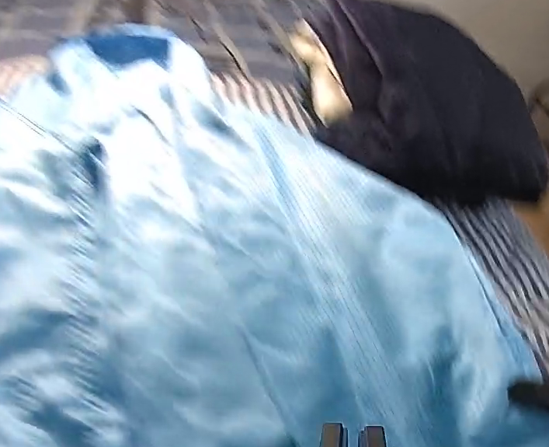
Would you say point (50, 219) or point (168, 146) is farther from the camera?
Point (168, 146).
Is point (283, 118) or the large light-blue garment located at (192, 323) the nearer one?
The large light-blue garment located at (192, 323).
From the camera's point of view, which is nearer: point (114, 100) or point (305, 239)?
Point (305, 239).
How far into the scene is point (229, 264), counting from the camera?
0.399 meters.
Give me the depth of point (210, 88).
0.607 meters.
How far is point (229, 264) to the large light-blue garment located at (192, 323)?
0.072 meters.
